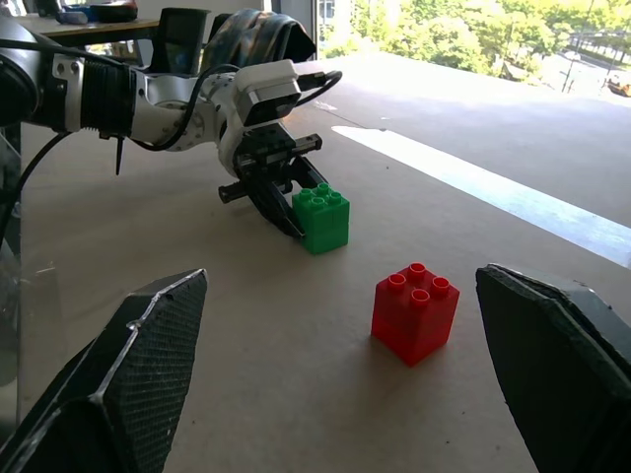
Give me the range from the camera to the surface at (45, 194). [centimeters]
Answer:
37.9
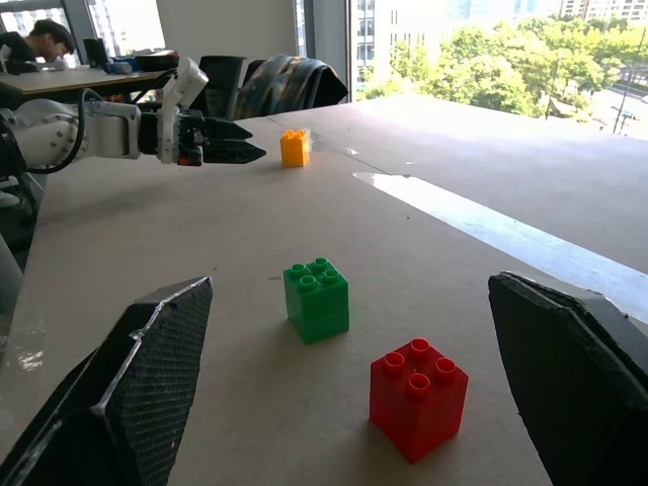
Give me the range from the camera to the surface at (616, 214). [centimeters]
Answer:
37.5
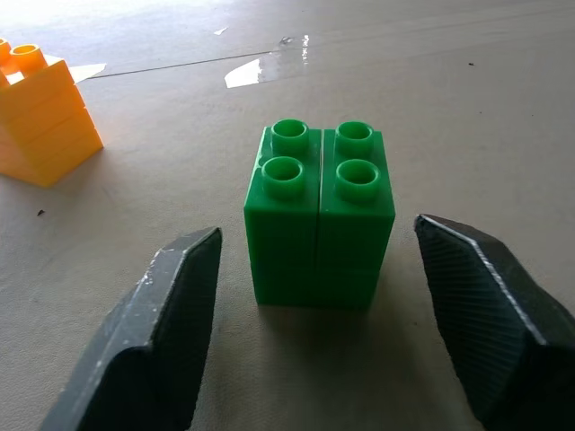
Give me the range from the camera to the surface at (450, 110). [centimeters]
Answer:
17.0
